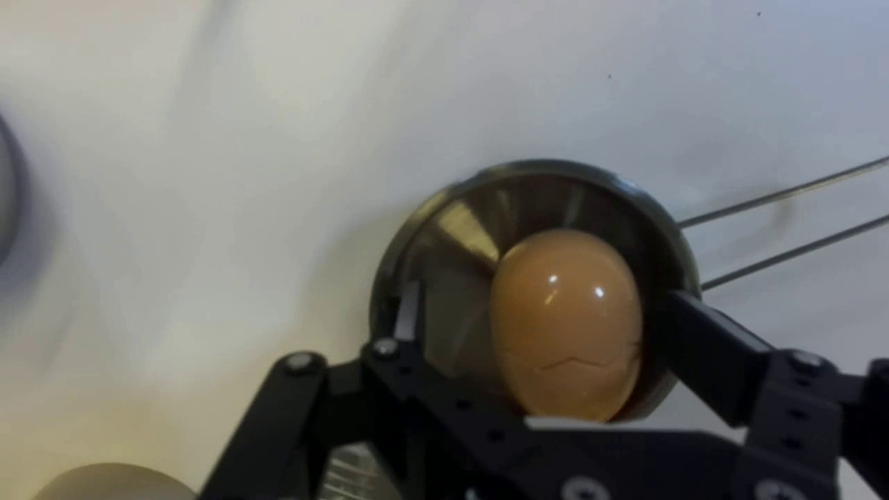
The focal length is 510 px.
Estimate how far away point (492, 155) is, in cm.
16.3
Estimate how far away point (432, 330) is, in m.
0.169
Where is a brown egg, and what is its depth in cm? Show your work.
Position in the image: (566, 306)
Endpoints: (566, 230), (566, 416)
Size in pixels = 416 - 230 = 186 px
Real size ≈ 5.6 cm
Depth = focal length · real size / size in pixels = 510 · 5.6 / 186 = 15.4 cm
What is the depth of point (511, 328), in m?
0.155
